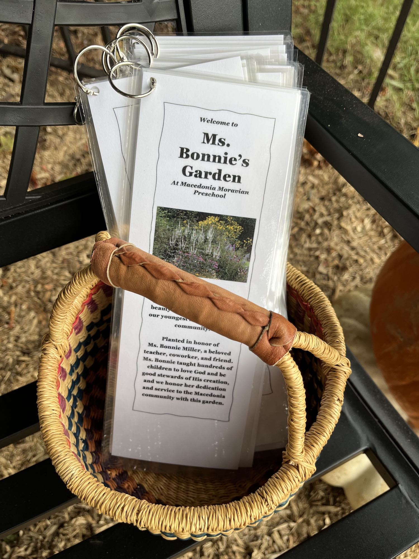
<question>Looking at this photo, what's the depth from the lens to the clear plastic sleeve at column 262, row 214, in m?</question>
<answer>0.479</answer>
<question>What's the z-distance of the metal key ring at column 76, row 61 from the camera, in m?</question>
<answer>0.436</answer>
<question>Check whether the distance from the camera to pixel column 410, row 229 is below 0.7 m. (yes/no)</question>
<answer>yes</answer>
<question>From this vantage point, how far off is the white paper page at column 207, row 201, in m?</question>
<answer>0.476</answer>
